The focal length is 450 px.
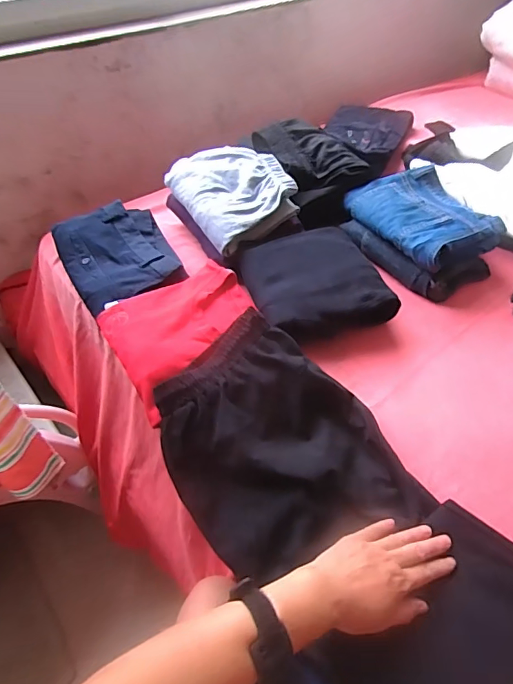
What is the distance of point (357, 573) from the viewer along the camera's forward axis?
43.2 centimetres

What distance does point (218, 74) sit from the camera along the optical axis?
44.10 inches

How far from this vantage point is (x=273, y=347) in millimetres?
603

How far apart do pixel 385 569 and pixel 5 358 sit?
881 millimetres

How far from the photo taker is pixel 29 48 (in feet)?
2.85

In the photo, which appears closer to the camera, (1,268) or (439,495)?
(439,495)

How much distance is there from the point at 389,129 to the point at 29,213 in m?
0.87

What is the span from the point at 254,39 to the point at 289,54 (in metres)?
0.14

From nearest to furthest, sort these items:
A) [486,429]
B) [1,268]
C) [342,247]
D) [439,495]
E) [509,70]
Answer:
[439,495]
[486,429]
[342,247]
[1,268]
[509,70]

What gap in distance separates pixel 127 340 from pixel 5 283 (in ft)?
1.84

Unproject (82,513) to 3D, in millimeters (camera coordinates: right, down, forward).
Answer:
(-400, 394, 1041)

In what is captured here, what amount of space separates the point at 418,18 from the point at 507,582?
159.6 centimetres

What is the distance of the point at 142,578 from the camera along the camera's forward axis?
3.652ft

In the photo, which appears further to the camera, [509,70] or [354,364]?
[509,70]

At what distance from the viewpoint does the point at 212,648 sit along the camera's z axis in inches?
12.92

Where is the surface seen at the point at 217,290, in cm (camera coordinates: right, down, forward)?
(-6.2, -8.2, 71.9)

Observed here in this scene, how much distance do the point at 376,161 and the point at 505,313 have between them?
51.0cm

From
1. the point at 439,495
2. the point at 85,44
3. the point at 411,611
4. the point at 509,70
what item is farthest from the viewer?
the point at 509,70

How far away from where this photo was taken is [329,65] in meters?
1.41

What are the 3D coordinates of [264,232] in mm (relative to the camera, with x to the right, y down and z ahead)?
(14, -192, 796)

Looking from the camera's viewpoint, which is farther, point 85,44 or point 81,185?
point 81,185

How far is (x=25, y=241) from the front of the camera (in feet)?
3.42

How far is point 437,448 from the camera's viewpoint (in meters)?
0.60
